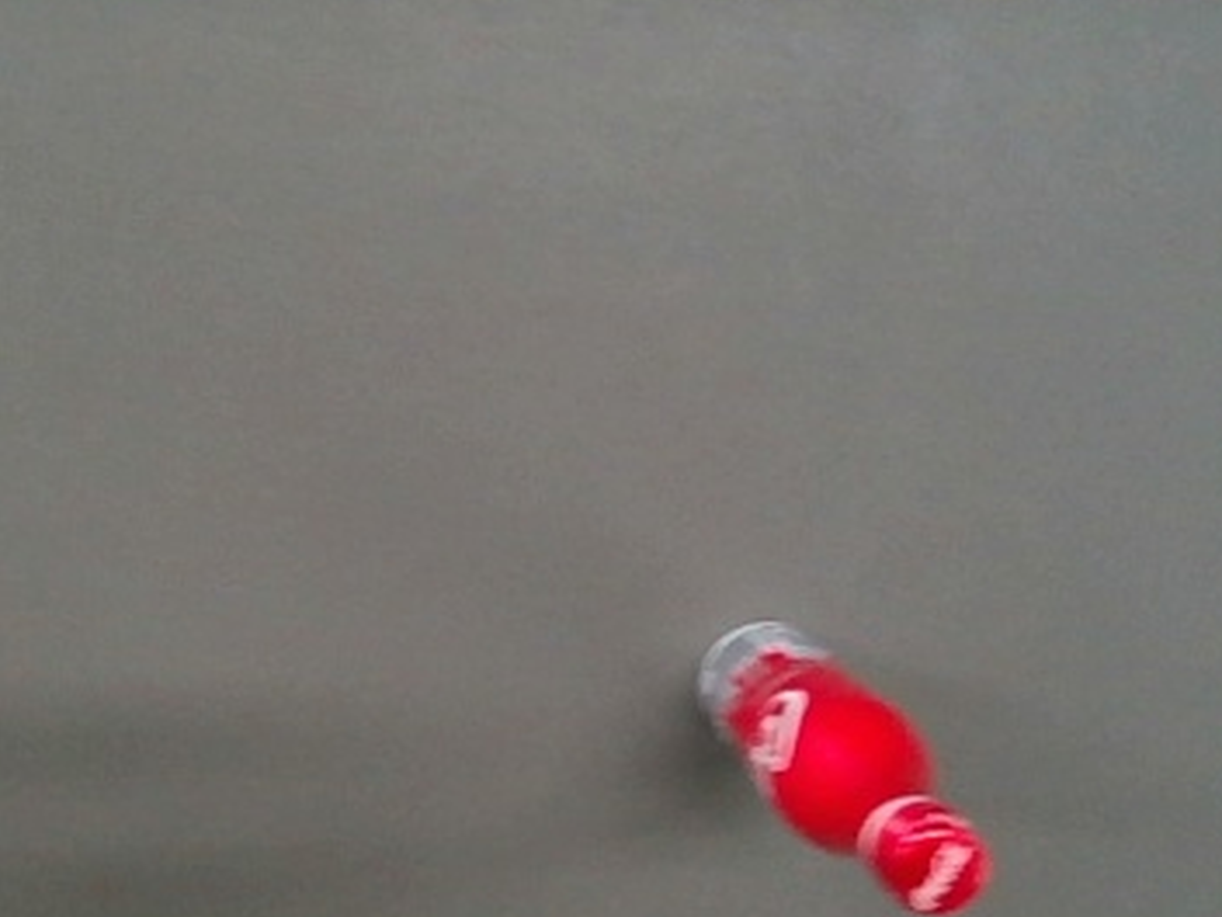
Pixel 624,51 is 0 mm above the table.
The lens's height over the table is 516 mm.
